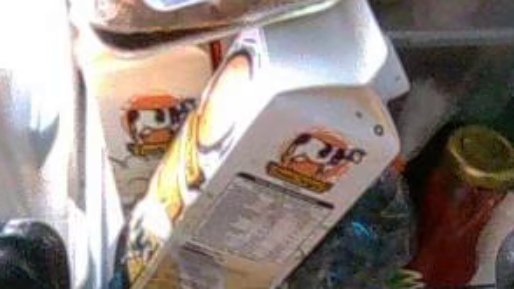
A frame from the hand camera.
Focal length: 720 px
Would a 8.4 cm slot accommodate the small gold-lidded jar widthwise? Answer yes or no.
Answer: yes
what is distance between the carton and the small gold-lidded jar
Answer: 11.3 cm
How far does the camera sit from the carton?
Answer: 32.0 cm
